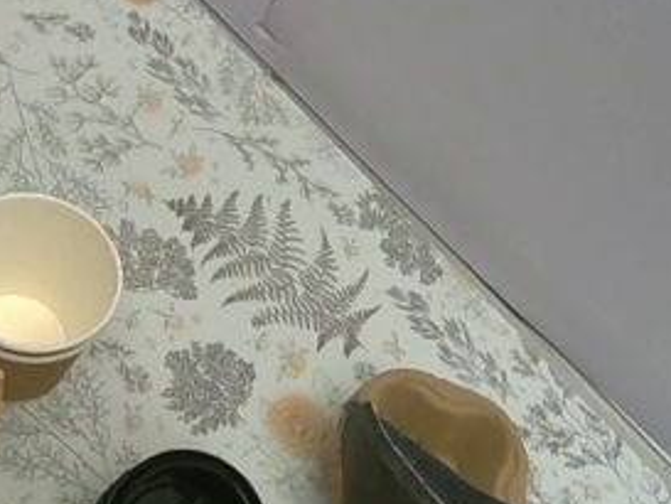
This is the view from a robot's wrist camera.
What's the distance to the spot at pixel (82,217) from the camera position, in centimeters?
47.8 cm.
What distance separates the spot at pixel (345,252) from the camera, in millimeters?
Close to 671 mm.
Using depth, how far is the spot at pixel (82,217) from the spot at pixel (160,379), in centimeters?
Best guess: 13.0 cm.
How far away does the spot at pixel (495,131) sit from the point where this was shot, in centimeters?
About 66.2 cm from the camera.
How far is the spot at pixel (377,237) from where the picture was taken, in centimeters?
The spot at pixel (377,237) sits about 68.8 cm away.
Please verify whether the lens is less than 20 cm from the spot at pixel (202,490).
no
